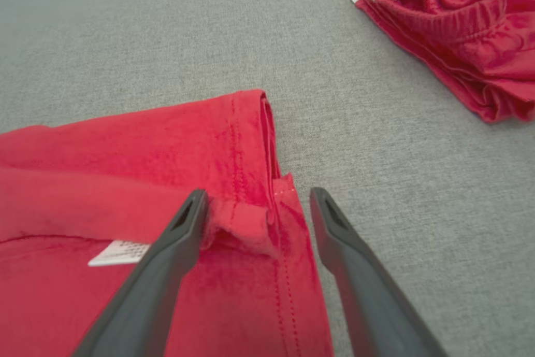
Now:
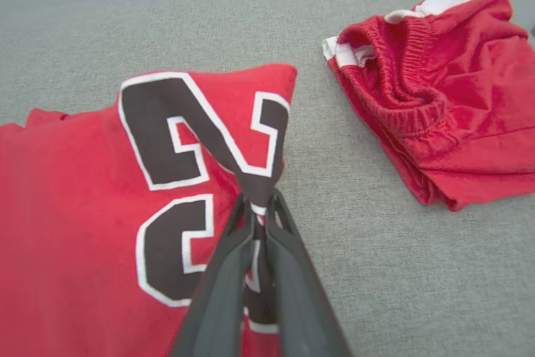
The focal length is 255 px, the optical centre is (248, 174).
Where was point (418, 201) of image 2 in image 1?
[482, 120]
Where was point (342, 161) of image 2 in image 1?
[391, 88]
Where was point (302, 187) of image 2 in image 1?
[352, 115]
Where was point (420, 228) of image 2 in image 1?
[491, 148]
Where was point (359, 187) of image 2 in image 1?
[415, 112]
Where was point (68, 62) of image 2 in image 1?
[78, 27]
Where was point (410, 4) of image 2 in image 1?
out of view
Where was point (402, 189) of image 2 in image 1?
[462, 111]
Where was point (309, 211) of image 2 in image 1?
[365, 138]
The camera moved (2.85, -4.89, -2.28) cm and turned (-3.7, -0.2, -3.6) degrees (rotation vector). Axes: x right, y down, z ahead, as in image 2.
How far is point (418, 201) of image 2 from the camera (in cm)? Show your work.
In image 1: (482, 120)
Lens distortion: too large to triangulate
Estimated depth: about 16.4 cm
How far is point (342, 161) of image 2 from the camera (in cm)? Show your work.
In image 1: (391, 88)
Lens distortion: small
With the camera's turn undone = (391, 88) rotated by (3.7, 0.2, 3.6) degrees = (401, 79)
Parallax in y = 79 - 161 = -82 px
Pixels from centre = 79 - 174 = -95 px
Depth = (focal length * move down - pixels from centre * move ahead) / parallax = (255 * (-4.89) - (-95) * (-2.28)) / (-82) = (-1246.95 - 216.6) / (-82) = -1463.55 / (-82) = 17.8 cm
